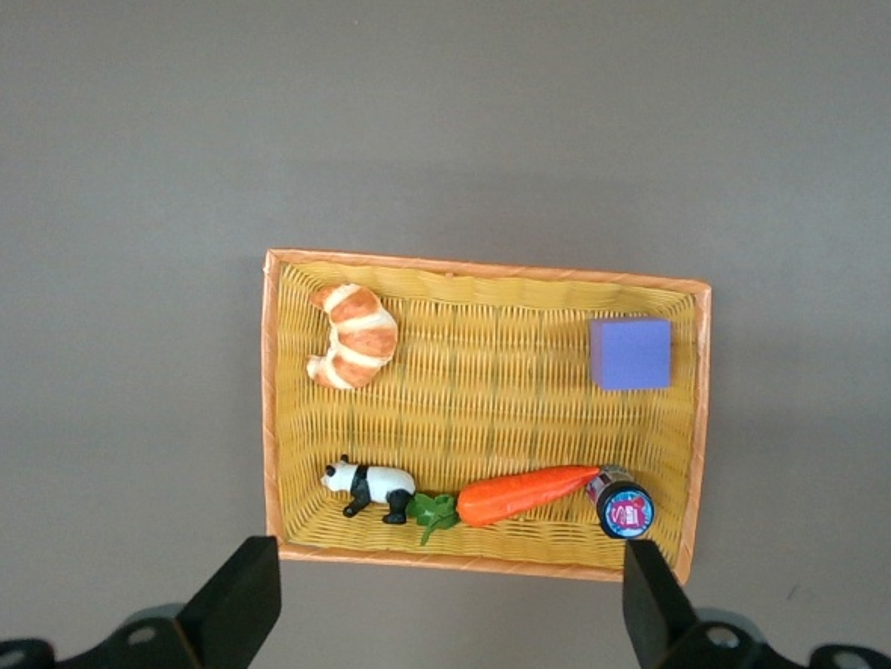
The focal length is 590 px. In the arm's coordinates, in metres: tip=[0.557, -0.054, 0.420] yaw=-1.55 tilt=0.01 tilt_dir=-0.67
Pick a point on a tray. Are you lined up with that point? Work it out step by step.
Tray: pixel (272, 422)
Going straight down, the gripper lands at: (474, 382)
Error right in the picture ≈ -0.184 m
Error up in the picture ≈ -0.024 m
Picture right, in the arm's axes = (cos(yaw), sin(yaw)) = (cos(-1.55), sin(-1.55)) = (0.021, -1.000)
Picture up, in the arm's axes = (-sin(yaw), cos(yaw)) = (1.000, 0.021)
Move = error right * picture right + error up * picture up = -0.184 * (0.021, -1.000) + (-0.024) * (1.000, 0.021) = (-0.028, 0.183) m
Goal = tip + move = (0.557, -0.054) + (-0.028, 0.183) = (0.529, 0.129) m
Distance to move = sqrt((-0.028)^2 + 0.183^2) = 0.185 m
Lined up (within 0.02 m)? 0.185 >= 0.02, so no
